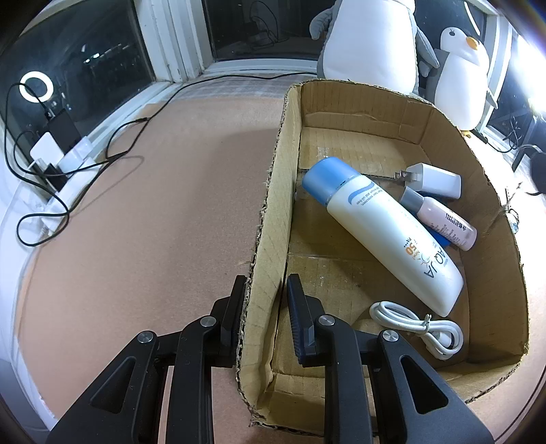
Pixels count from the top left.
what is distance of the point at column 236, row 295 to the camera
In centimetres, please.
9.2 centimetres
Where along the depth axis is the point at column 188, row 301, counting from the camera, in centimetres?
13.5 centimetres
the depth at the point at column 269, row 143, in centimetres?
21.8 centimetres
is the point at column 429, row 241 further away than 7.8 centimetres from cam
yes
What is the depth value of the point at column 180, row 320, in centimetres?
12.8 centimetres
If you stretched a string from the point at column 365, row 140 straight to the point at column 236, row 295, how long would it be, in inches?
8.2 inches
